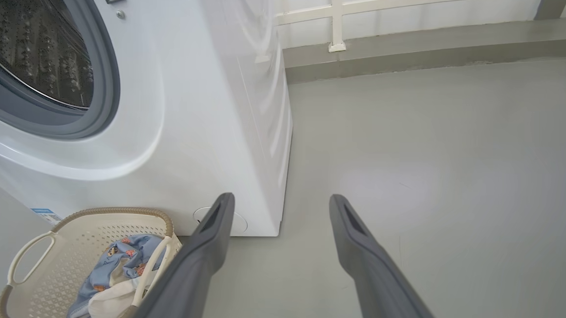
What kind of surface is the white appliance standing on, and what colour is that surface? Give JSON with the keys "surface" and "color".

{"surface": "floor", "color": "grey"}

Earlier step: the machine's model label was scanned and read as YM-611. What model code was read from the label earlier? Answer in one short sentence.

The model code read from the label was YM-611.

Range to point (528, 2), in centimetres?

92.0

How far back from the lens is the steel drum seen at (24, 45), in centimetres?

43.6

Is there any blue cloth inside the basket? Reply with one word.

Yes

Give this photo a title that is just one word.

Laundry

